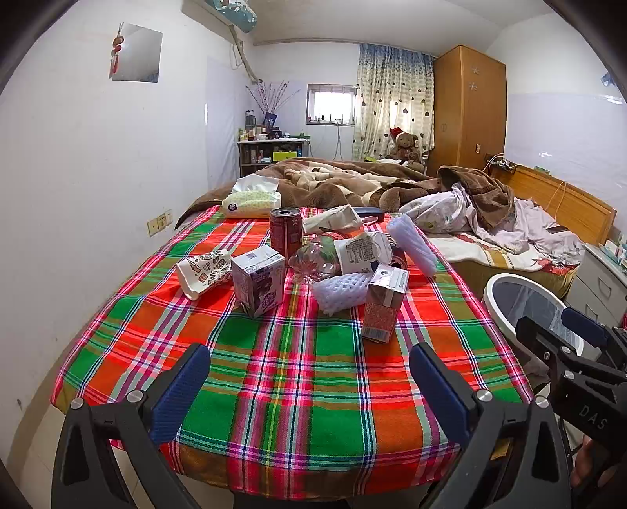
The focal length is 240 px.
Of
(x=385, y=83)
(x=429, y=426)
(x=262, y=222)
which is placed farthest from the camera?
(x=385, y=83)

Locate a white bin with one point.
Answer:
(529, 309)

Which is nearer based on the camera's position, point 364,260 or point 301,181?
point 364,260

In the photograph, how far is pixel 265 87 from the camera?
84.24 inches

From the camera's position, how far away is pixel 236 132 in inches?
81.66

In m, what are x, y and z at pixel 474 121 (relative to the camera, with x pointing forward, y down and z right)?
(1.466, -1.394, 1.487)

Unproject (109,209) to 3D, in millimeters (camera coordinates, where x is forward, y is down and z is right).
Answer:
(852, -325, -994)

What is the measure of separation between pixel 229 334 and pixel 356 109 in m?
2.85

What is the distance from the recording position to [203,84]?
4.265ft

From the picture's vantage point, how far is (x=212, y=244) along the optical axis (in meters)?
0.44

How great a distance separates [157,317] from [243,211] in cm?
35.9

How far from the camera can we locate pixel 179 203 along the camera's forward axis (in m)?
1.44

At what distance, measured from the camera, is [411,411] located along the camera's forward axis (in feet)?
0.58

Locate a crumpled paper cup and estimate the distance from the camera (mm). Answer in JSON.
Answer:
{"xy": [203, 272], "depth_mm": 320}

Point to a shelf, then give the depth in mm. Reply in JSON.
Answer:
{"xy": [270, 152], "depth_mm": 2370}

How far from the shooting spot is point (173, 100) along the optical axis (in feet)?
3.47

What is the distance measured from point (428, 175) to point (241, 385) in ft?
9.65

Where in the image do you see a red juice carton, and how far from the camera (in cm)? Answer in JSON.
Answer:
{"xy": [383, 305], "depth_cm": 22.7}

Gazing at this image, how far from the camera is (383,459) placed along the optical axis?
0.14 metres

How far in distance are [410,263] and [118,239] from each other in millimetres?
1304

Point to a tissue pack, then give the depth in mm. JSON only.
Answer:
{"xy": [252, 199], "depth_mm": 558}

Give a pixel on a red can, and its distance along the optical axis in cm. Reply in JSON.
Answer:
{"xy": [285, 230], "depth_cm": 35.0}

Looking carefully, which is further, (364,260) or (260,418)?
(364,260)
